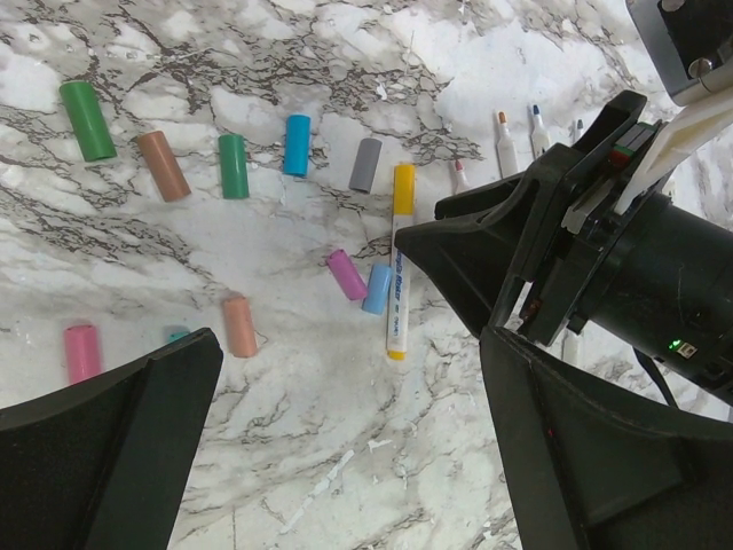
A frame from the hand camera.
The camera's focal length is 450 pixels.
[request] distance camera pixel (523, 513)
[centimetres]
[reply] Its depth is about 11.1 cm.
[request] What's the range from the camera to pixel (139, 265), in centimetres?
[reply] 20.9 cm.
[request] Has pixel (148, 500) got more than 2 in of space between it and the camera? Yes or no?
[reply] yes
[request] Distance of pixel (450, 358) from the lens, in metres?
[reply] Around 0.325 m.
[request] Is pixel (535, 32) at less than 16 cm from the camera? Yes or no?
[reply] no
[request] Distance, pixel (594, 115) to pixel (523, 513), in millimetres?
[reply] roughly 367 mm
